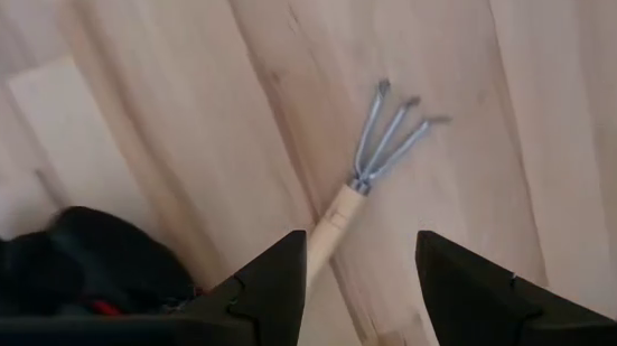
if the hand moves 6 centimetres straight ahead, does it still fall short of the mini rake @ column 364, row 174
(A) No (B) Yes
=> (B)
